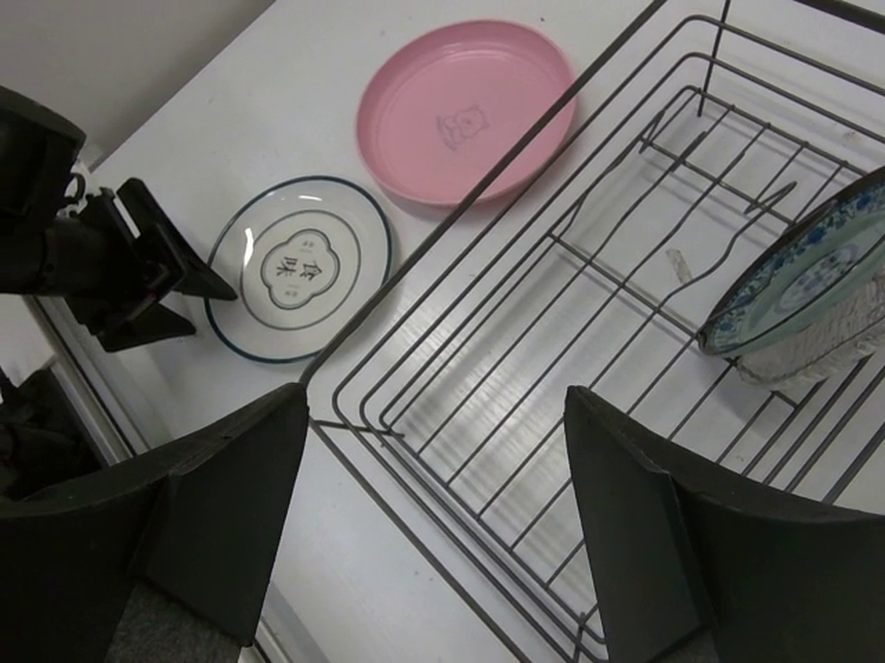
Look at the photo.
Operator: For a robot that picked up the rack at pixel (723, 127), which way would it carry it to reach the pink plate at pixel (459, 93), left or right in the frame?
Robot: left
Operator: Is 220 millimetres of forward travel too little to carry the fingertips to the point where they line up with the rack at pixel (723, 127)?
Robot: yes
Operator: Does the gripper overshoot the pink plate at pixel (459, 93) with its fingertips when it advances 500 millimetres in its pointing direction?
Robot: yes
